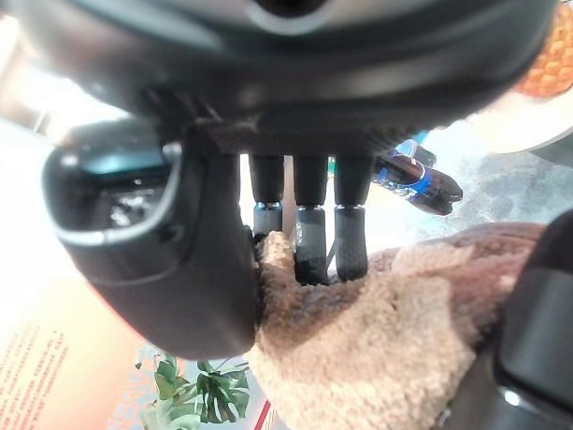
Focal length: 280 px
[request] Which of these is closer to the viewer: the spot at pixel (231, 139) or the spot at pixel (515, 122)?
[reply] Looks like the spot at pixel (231, 139).
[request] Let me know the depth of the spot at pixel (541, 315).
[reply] 0.072 m or so.
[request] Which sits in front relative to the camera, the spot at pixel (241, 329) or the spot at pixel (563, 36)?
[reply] The spot at pixel (241, 329) is the nearer one.
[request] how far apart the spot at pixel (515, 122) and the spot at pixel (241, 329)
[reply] Best guess: 0.464 m.
